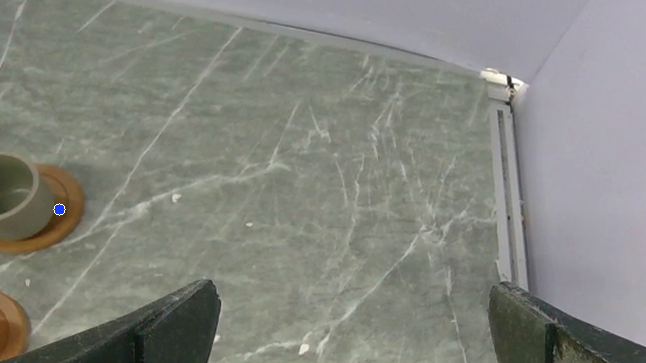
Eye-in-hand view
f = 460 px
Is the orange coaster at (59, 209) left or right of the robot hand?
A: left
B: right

A

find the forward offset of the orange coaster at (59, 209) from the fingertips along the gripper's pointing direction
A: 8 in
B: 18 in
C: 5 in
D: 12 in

A

